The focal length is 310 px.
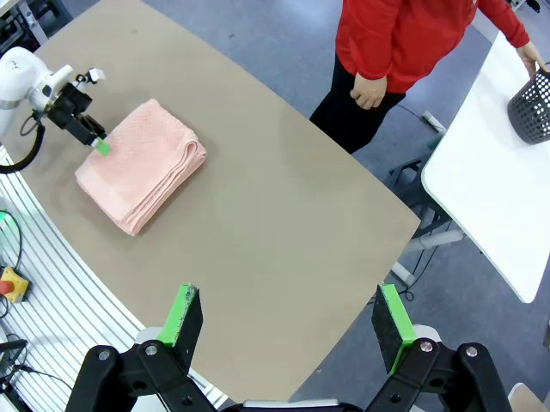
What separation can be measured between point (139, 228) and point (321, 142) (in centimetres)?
45.9

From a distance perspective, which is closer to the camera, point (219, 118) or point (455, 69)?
point (219, 118)

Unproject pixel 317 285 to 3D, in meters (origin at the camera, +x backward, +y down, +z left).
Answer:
(-0.654, 0.160, -0.090)

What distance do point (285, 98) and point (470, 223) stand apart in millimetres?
1312

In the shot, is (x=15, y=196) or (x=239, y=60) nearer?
(x=15, y=196)

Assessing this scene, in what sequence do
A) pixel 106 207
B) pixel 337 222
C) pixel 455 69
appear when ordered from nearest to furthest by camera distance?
pixel 106 207, pixel 337 222, pixel 455 69

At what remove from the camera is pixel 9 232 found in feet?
2.267

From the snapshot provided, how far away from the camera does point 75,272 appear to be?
707mm

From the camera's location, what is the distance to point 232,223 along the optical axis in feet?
2.156

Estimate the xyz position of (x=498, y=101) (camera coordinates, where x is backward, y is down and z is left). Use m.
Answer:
(-0.883, -0.403, -0.820)

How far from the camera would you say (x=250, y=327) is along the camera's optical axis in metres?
0.613

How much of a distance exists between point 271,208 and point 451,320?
1.617m

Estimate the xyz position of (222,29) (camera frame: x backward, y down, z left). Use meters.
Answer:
(-1.809, -1.214, 0.358)

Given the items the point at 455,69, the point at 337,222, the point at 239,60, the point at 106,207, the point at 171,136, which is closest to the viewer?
the point at 106,207

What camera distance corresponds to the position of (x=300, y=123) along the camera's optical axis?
0.734 metres

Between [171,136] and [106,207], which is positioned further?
[171,136]

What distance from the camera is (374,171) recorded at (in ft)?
5.732

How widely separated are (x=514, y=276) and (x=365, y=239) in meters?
0.536

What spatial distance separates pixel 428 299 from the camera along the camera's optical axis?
1650mm

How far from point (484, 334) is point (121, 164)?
2.222 metres

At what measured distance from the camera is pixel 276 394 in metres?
0.586

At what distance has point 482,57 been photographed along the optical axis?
2.244 metres

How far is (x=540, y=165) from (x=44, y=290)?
66.88 inches
